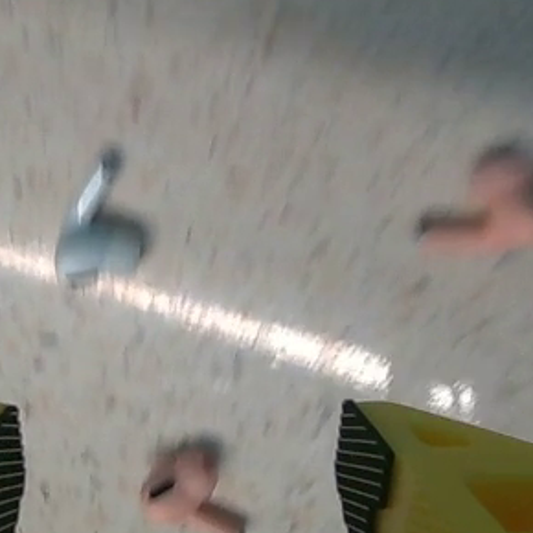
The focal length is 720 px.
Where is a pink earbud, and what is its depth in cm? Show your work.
Position in the image: (192, 489)
Opposite edges: (188, 524), (211, 454)
Apparent size = √((211 − 188)² + (524 − 454)²) = 74 px
Actual size ≈ 2.0 cm
Depth = focal length × actual size / apparent size = 720 × 2.0 / 74 = 19.5 cm
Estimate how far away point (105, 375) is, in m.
0.20
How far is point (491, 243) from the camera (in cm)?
17.1
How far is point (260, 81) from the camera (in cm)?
17.7
